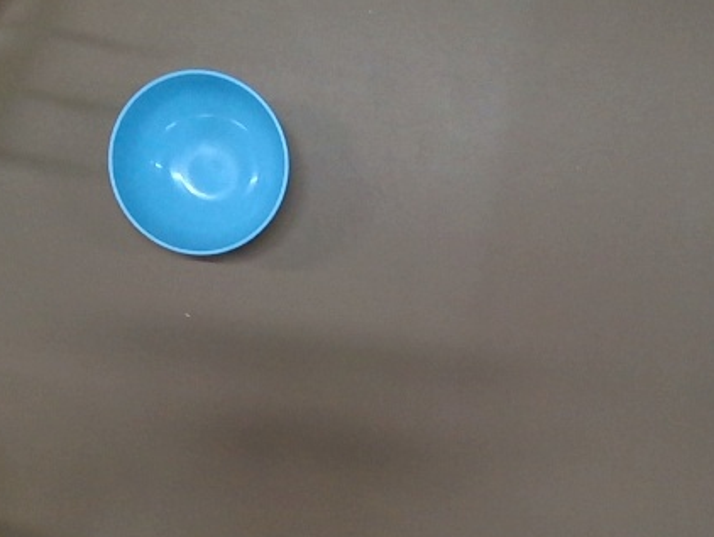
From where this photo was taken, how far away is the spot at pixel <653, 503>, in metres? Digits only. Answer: 0.571
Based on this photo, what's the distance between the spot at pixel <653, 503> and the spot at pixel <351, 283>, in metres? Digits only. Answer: 0.332
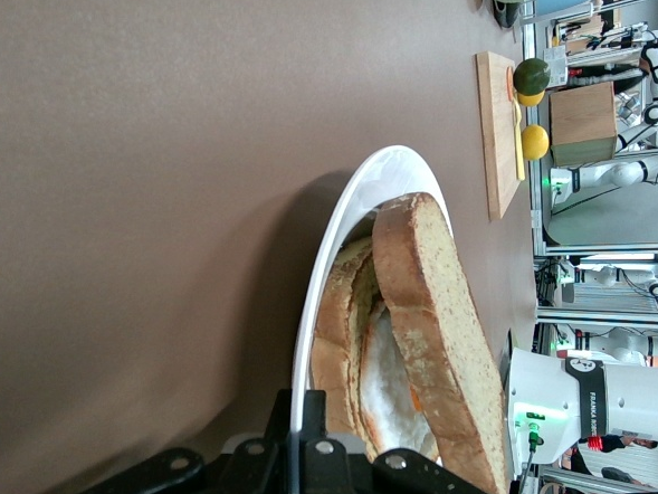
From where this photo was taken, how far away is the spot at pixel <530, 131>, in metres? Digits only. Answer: 0.947
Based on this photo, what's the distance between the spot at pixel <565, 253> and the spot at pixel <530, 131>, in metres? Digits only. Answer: 1.076
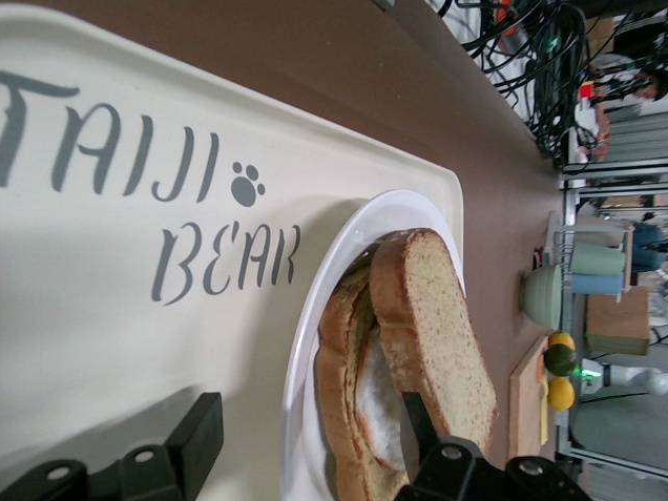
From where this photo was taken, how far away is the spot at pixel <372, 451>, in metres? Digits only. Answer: 0.215
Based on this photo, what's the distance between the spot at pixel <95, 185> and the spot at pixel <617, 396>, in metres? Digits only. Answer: 2.751
